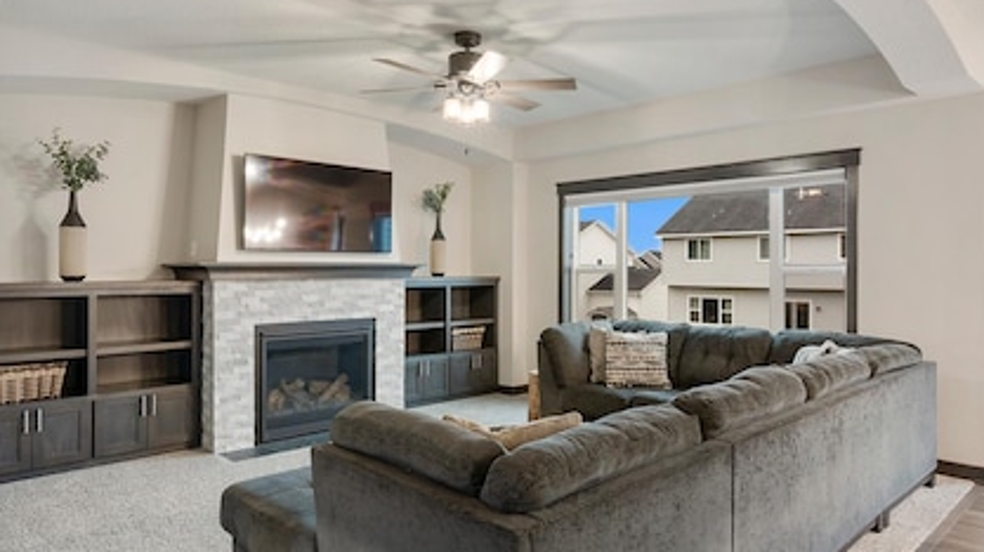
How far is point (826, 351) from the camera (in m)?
4.28
